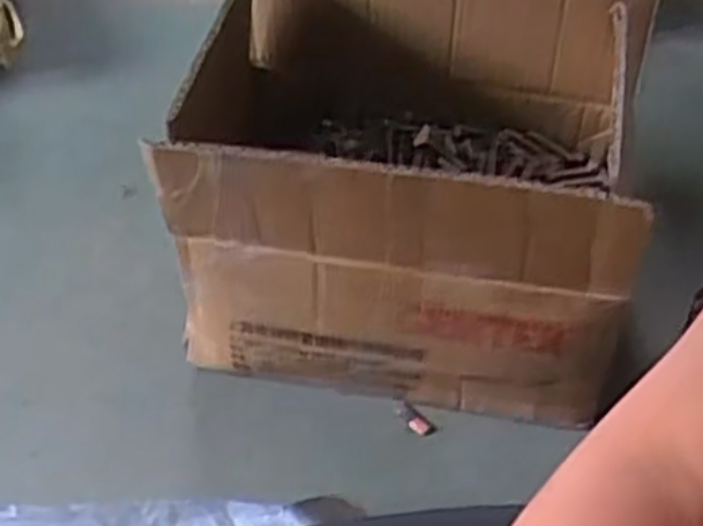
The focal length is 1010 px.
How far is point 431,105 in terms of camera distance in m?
0.869

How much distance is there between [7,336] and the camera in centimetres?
95.7

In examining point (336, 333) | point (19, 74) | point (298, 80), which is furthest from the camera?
point (19, 74)

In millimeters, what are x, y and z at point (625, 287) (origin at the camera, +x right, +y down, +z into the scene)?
(187, 17, 684)

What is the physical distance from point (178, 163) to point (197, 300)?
0.547 ft

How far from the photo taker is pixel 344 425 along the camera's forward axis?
2.760 feet

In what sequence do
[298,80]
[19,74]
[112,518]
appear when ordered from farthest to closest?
[19,74] > [298,80] > [112,518]

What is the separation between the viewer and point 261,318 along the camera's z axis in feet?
2.591

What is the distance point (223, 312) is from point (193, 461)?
13.1 cm

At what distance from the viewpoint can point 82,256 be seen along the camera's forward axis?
39.89 inches

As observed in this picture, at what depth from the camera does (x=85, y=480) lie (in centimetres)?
82.5

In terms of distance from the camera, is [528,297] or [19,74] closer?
[528,297]

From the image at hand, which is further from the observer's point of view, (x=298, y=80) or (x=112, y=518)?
(x=298, y=80)

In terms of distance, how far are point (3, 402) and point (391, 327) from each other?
0.364 m

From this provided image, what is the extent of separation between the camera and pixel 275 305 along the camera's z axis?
0.778 m

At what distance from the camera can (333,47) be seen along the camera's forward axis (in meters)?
0.887

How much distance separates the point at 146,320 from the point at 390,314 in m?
0.269

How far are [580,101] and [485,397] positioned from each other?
0.261 meters

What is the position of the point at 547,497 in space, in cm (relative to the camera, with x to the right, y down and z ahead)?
(7.4, 8.9, 37.7)

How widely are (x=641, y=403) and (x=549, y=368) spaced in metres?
0.390

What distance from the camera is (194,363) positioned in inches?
34.13

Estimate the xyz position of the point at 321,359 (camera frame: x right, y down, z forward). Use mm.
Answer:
(-24, 78, 812)
